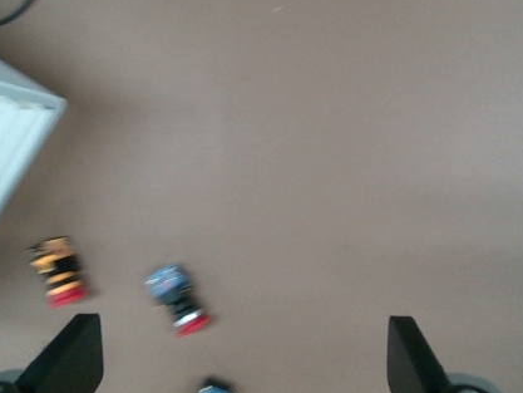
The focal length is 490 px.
What is the forward (approach-axis) distance from the jaw tips to the toy figurine in m?
0.371m.

Is the gripper to the left of the toy figurine in the image?
No.

